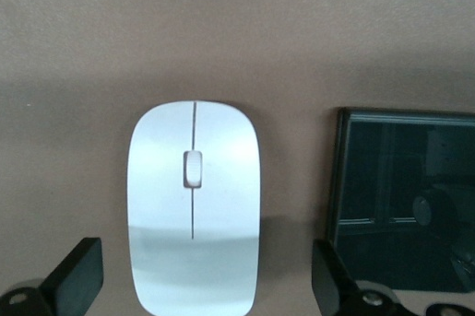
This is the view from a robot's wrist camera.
<question>Which direction along each gripper axis, and how far, to get the fingertips on the mouse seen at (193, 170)? Reply in plain English.</question>
<answer>0.2 inches to the left, 1.8 inches up and 0.6 inches back, gripper frame.</answer>
